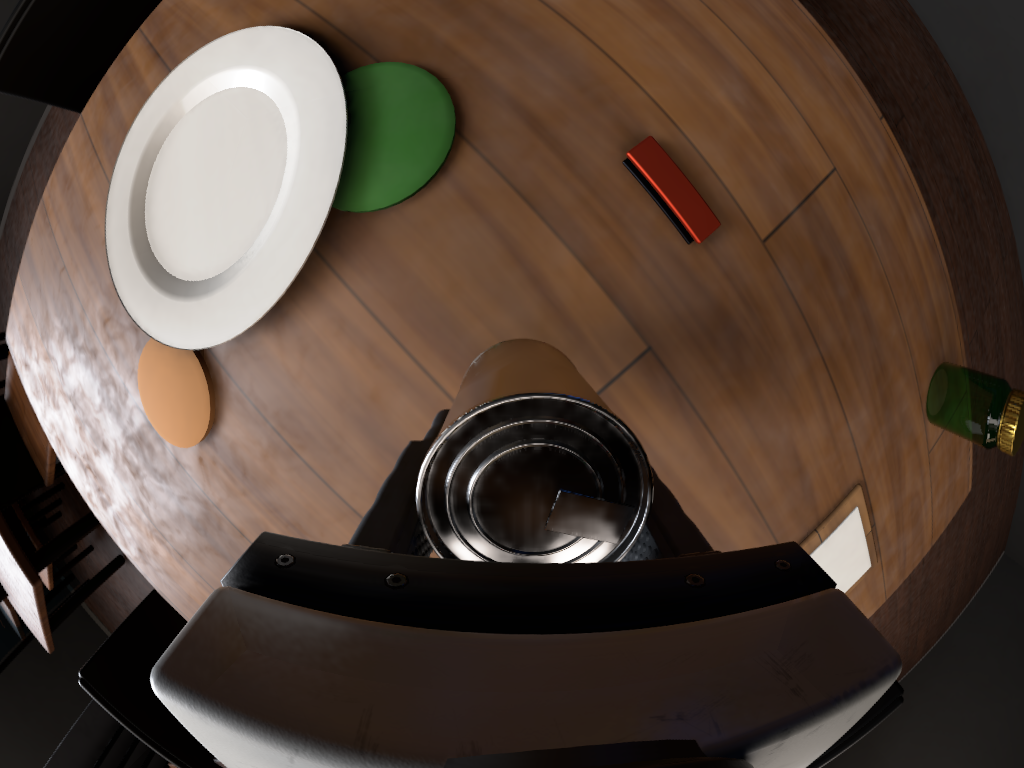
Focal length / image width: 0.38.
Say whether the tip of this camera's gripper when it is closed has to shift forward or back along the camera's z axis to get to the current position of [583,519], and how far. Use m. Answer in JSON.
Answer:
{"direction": "back", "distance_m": 0.099}

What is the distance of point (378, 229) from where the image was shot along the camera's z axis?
227mm

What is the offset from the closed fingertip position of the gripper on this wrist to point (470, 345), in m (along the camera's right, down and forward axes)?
(-0.031, -0.051, 0.039)

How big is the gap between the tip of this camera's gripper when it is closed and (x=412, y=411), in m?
0.09

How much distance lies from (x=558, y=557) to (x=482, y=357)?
0.11 metres

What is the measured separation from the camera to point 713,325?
9.64 inches

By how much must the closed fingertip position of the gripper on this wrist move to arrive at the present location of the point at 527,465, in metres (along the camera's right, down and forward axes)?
(0.000, -0.004, -0.101)

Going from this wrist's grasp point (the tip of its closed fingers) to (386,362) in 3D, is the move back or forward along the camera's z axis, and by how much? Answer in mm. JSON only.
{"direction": "forward", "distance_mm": 41}

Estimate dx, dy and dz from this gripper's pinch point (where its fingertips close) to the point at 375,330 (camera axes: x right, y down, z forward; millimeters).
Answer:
(-93, -61, 35)

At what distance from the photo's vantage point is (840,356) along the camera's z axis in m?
0.25

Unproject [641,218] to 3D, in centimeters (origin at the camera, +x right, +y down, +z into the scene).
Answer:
(8.3, -10.6, 22.8)

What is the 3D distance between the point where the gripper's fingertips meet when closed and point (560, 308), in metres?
0.09

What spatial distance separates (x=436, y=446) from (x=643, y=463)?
0.183 feet

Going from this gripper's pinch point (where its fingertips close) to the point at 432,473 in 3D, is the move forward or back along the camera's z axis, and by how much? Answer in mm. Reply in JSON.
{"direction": "back", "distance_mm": 101}

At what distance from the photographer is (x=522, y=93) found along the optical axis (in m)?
0.21

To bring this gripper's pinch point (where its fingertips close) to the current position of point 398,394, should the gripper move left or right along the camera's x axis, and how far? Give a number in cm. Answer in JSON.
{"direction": "left", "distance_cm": 8.0}

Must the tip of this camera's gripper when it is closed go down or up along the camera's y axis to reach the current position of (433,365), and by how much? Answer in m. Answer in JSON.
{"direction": "up", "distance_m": 0.038}

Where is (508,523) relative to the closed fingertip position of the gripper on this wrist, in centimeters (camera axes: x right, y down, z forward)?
(-0.6, 1.4, -9.7)

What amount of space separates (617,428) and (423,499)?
0.188 feet

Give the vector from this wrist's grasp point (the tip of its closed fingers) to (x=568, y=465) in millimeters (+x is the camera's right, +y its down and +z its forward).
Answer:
(11, -4, -101)
